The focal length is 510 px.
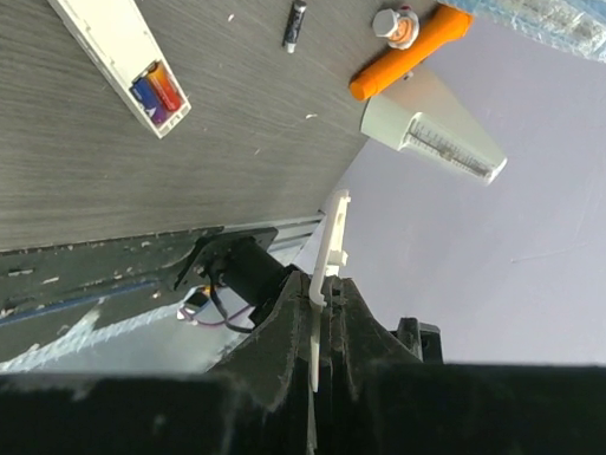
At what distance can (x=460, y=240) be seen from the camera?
0.844 m

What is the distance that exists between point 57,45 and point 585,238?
0.781m

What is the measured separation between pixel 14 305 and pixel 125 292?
4.76 inches

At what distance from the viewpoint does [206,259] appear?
57.1cm

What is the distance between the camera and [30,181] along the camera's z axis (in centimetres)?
29.7

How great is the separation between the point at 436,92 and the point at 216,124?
0.396 meters

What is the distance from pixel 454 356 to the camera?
865 mm

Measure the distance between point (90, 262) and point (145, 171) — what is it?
0.281 feet

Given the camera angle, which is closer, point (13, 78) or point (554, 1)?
point (13, 78)

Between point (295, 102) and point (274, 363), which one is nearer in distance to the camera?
point (274, 363)

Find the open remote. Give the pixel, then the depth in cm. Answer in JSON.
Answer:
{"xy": [98, 28], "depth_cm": 23.3}

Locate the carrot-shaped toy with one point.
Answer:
(411, 50)

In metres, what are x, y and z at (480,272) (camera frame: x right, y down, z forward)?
(0.297, 0.075, 0.838)

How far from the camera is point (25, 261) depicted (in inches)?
13.50

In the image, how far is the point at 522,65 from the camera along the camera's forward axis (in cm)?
79.0

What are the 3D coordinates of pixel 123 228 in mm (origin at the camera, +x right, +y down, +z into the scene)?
(-141, 1, 411)

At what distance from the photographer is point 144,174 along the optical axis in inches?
15.14

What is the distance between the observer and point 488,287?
0.835 m

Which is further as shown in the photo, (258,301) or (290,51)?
(258,301)
